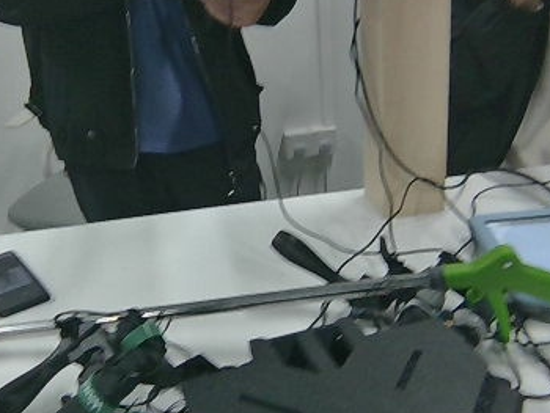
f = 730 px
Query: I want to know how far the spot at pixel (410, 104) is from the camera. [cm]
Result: 101.3cm
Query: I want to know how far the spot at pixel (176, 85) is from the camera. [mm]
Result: 1292mm
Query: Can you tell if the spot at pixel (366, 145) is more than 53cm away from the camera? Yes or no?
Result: Yes
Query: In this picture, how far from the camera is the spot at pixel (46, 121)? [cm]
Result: 133.1cm
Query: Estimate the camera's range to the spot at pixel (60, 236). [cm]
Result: 111.9cm
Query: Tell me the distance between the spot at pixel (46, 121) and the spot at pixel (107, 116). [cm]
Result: 14.5cm
